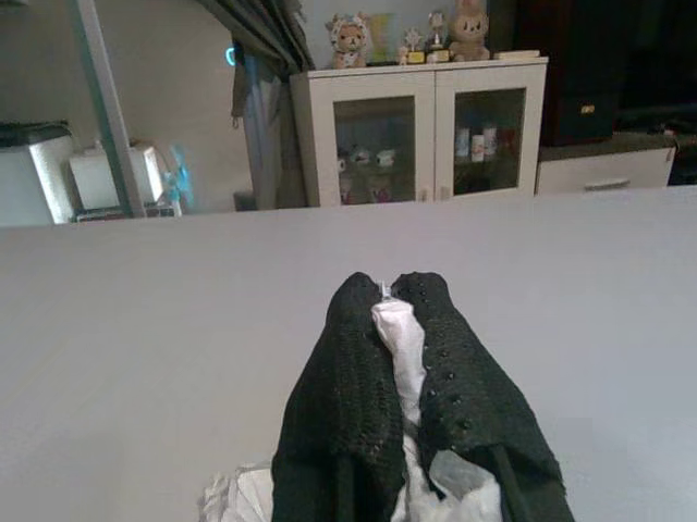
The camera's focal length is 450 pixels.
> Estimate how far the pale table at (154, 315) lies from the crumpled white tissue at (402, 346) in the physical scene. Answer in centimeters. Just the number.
28.4
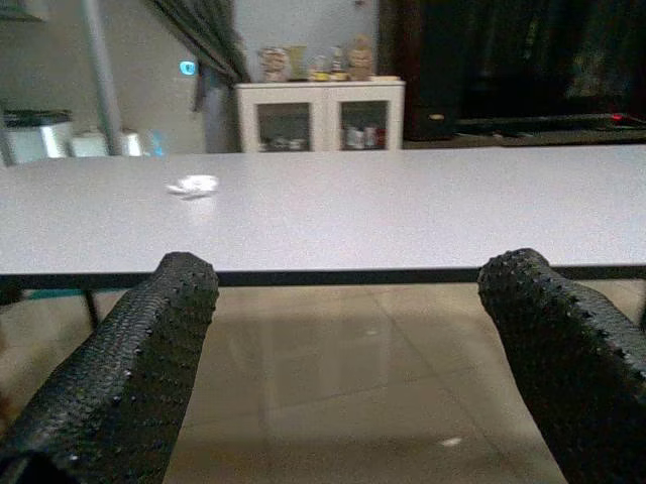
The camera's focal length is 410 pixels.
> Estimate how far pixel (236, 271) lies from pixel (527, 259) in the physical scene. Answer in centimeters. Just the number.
31.3
